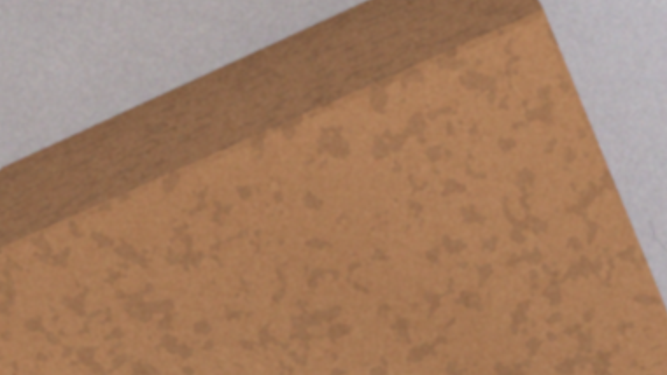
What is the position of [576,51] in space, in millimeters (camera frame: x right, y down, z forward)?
(53, -29, 213)

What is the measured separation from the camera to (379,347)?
143 millimetres

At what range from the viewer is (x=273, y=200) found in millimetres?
137

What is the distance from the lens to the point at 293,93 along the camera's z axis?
0.495ft

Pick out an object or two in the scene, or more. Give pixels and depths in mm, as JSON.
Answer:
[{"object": "box", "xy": [293, 272], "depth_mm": 140}]

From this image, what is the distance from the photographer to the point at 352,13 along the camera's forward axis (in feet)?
0.673

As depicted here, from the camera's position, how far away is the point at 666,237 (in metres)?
0.226

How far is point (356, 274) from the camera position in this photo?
0.457ft

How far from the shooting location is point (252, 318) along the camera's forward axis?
0.470 feet

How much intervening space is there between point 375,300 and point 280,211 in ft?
0.061

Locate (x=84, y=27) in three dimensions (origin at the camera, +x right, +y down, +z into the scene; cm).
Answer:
(-5.5, -3.5, 22.4)

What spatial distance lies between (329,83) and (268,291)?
3.1 cm

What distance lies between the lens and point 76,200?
152mm
